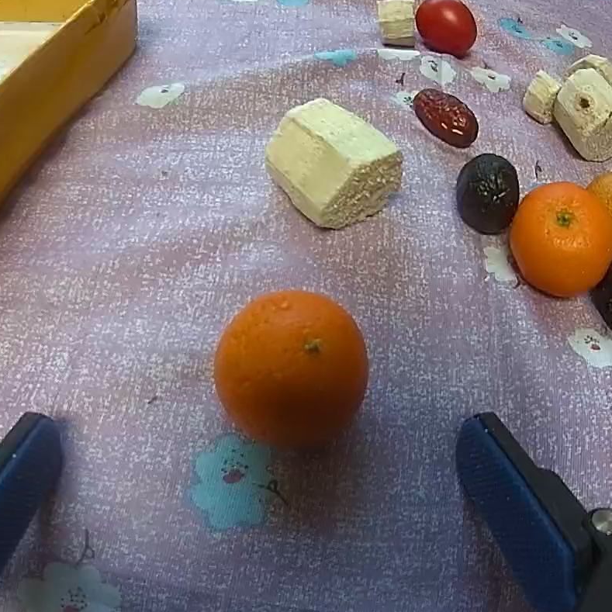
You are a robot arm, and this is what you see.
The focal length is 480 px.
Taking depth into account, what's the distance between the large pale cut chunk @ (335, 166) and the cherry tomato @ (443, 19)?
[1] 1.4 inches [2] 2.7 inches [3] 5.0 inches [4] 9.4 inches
3
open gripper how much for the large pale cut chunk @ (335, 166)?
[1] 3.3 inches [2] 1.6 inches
2
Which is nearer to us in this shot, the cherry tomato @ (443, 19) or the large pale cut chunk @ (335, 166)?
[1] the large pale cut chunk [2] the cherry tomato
1
